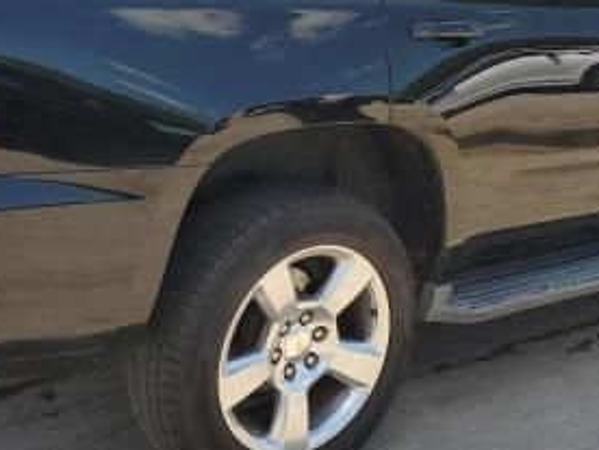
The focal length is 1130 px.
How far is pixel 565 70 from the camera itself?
11.5 ft

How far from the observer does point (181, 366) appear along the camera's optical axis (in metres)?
2.83

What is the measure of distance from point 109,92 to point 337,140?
831 millimetres

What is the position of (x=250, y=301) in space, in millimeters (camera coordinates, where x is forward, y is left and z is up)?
(2974, 126, -195)

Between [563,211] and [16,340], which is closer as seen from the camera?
[16,340]

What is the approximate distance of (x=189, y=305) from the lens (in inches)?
111

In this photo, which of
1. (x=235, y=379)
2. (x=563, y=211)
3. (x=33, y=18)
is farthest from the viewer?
(x=563, y=211)

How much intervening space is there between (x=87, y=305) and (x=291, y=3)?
902 mm

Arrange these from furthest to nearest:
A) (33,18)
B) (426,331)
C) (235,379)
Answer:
(426,331) → (235,379) → (33,18)

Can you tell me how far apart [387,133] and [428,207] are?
0.31 metres

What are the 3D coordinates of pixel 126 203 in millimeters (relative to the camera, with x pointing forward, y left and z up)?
(2622, 397, 51)

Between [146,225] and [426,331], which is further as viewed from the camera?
[426,331]

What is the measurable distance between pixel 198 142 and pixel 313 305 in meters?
0.63

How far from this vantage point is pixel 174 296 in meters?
2.82

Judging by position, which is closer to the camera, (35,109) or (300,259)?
(35,109)

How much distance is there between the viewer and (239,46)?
107 inches

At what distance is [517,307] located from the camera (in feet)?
11.6

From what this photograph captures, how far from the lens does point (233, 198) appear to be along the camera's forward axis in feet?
9.66

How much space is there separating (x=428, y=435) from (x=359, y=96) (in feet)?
3.92

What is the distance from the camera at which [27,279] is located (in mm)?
2553

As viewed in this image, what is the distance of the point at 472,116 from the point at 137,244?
111cm

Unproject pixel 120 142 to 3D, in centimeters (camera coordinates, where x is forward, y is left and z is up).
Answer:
(258, 41, 19)

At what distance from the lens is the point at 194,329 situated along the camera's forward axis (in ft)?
9.25
